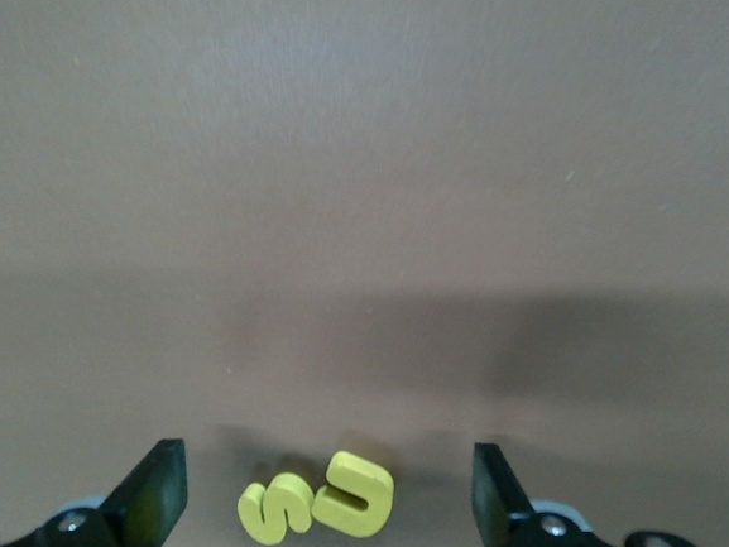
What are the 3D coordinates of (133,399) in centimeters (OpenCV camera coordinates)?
(-8.2, 4.5, 17.3)

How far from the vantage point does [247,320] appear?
0.162m

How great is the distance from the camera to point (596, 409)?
0.151m

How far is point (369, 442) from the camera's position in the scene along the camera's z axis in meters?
0.163

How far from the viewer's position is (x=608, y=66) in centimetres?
13.5

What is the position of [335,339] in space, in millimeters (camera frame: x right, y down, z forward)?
(-9, 21, 159)

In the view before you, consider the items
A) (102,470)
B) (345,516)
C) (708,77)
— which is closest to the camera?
(708,77)

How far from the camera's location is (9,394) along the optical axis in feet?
0.592

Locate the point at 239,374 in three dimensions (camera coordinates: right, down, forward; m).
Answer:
(-0.042, 0.034, 0.166)

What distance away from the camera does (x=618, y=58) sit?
134mm

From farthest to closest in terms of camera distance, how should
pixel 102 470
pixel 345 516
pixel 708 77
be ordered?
pixel 102 470 > pixel 345 516 > pixel 708 77

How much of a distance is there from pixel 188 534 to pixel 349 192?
13.9cm

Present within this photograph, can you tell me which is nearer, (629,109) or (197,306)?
(629,109)

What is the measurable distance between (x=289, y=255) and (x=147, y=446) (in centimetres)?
9.0

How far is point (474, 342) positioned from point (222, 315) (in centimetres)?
8.3

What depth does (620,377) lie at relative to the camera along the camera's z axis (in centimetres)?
14.8

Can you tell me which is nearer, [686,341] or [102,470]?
[686,341]

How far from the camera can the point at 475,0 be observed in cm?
13.7

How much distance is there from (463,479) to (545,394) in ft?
0.130

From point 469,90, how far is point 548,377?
0.295 feet

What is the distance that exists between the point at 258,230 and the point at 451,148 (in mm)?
65

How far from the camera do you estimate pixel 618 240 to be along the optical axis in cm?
14.2

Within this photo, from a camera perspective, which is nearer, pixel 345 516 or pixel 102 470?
pixel 345 516
